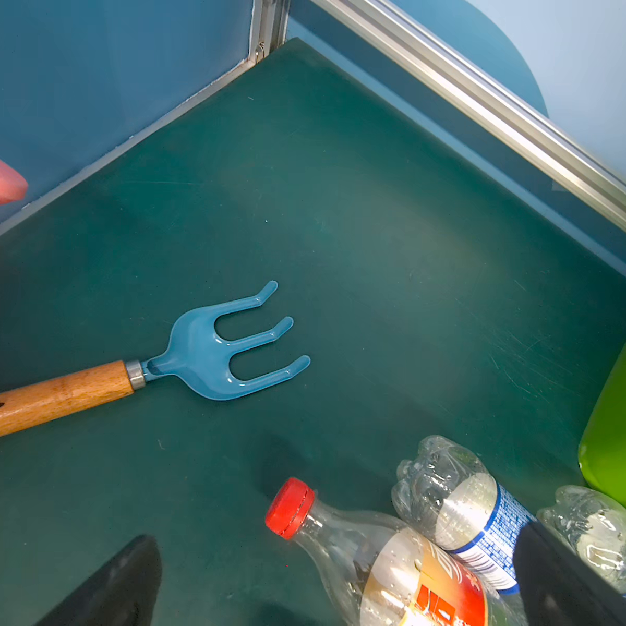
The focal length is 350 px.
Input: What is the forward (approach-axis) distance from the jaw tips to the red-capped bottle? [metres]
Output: about 0.052 metres
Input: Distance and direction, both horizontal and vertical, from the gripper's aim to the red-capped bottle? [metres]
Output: right: 0.033 metres, down: 0.102 metres
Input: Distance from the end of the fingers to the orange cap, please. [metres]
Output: about 0.110 metres
